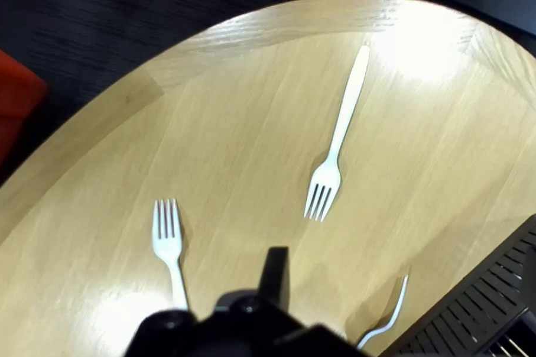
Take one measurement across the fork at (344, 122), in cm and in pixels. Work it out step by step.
Actual size ≈ 15.8 cm
Opposite edges: (313, 218), (369, 50)
Size in the image = √((369 - 313)² + (218 - 50)²) = 177 px
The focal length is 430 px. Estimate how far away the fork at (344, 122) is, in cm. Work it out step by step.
Depth = focal length · actual size / size in the image = 430 · 15.8 / 177 = 38.4 cm
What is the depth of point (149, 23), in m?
0.842
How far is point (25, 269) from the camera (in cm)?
38.7
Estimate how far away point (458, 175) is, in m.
0.402
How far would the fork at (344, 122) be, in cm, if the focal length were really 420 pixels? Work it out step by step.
Depth = focal length · actual size / size in the image = 420 · 15.8 / 177 = 37.5 cm
